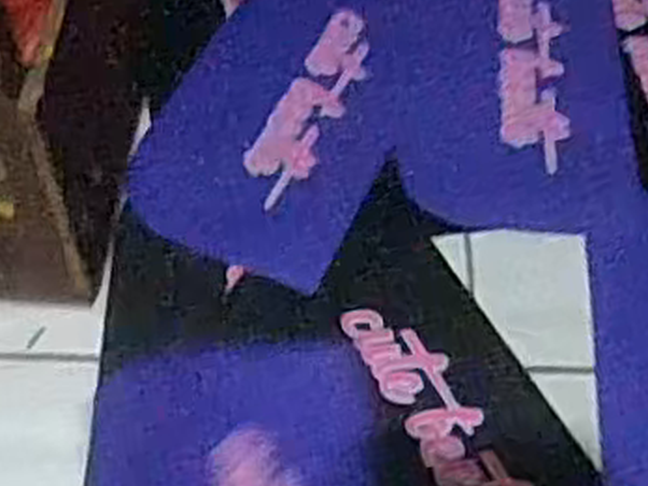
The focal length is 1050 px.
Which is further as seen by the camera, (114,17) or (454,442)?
(114,17)

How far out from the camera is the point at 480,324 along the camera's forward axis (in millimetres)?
628

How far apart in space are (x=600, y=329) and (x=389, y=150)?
0.573ft

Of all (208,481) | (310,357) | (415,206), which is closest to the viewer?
(208,481)

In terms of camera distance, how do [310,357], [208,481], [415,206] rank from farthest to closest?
[415,206] → [310,357] → [208,481]

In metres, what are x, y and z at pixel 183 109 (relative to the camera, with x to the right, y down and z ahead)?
(-0.095, -0.091, 0.711)

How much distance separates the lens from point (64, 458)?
56.5 cm

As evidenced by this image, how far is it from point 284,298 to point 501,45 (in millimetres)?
255

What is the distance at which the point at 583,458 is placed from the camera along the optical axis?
584mm

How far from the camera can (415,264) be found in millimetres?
648

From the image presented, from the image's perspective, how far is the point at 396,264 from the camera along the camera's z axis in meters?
0.648

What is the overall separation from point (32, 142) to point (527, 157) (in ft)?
1.099

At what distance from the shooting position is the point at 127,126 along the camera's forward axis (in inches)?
27.42

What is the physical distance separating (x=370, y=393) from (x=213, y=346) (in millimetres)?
94

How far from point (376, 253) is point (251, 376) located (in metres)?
0.117

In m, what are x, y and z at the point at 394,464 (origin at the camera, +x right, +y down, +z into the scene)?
(0.038, 0.119, 0.569)

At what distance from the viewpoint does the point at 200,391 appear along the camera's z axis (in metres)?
0.584

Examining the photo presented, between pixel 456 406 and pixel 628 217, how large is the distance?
173 millimetres

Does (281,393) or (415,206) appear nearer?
(281,393)

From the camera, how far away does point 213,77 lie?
727mm

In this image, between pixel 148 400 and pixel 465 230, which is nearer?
pixel 148 400

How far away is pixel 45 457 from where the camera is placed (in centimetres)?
56.6

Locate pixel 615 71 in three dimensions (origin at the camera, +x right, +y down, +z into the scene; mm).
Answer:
(200, -118, 739)
